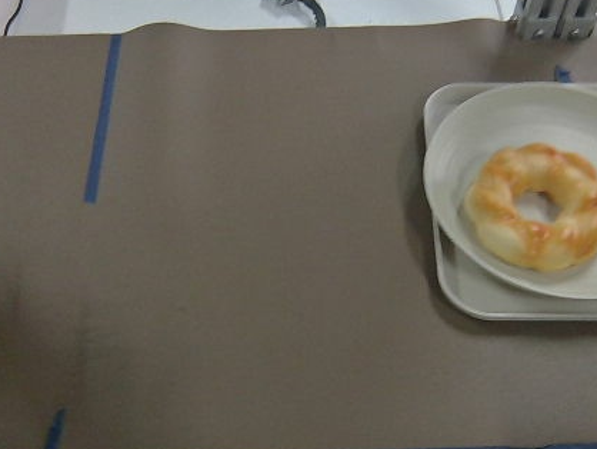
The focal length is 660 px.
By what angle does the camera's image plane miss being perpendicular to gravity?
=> 32°
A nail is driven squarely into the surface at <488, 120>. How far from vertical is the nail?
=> 28°
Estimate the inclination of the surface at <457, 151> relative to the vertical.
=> 65°
